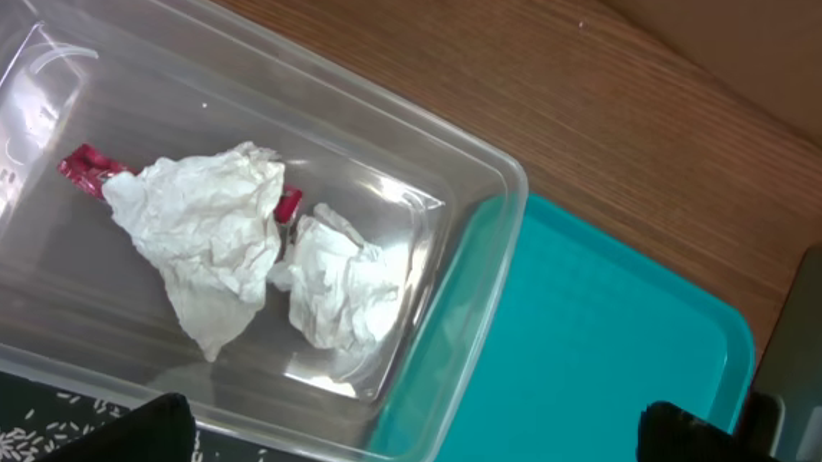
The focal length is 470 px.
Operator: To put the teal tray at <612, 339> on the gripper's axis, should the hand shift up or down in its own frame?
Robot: Shift down.
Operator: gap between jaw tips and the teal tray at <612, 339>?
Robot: 35.0 cm from the fingertips.
